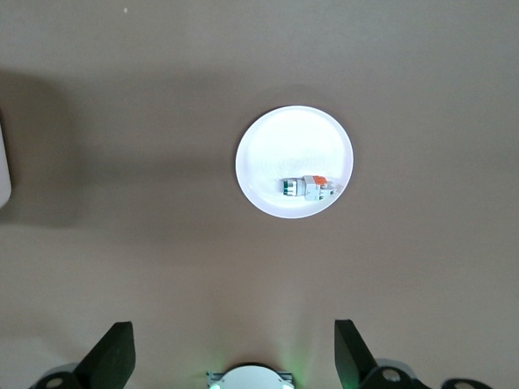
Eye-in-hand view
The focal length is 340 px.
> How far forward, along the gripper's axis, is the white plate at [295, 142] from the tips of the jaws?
15.2 inches
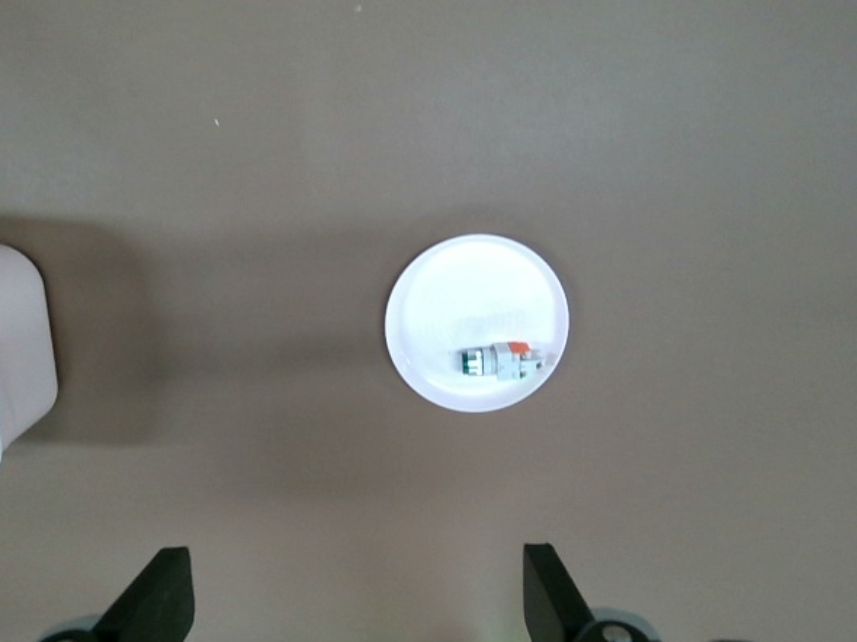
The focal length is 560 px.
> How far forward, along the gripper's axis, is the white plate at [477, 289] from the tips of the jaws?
16.5 inches
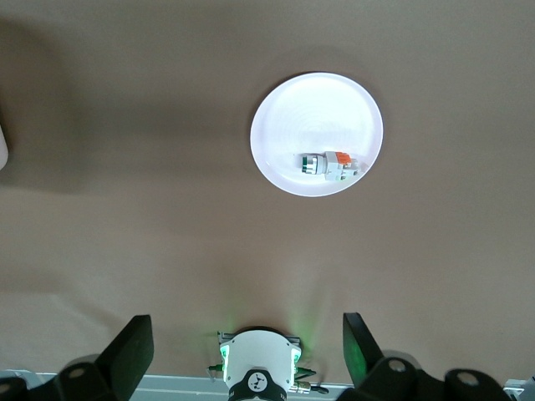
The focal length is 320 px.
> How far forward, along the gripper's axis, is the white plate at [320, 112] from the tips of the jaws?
11.9 inches
